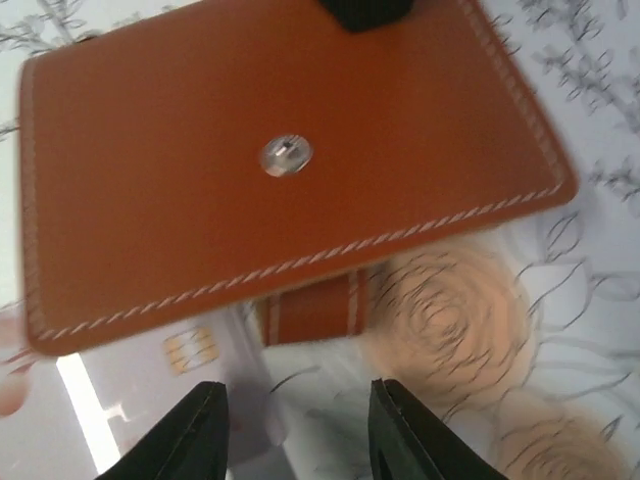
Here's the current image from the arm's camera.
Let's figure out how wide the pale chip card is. Roughly 1.2 centimeters.
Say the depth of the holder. Roughly 8.3 centimeters.
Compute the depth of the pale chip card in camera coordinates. Roughly 10.4 centimeters.
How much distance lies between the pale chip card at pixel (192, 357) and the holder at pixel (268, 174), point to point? Roughly 4.9 centimeters.
